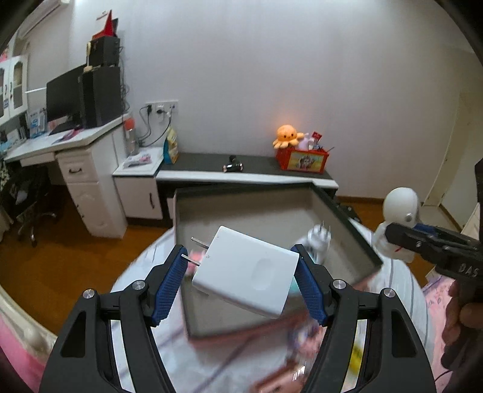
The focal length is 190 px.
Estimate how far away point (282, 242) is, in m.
0.31
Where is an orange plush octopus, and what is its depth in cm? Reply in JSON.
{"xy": [287, 135], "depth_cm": 113.1}
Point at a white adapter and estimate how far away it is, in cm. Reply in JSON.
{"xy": [242, 269], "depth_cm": 9.2}
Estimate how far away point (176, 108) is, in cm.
113.3
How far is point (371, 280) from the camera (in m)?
0.24
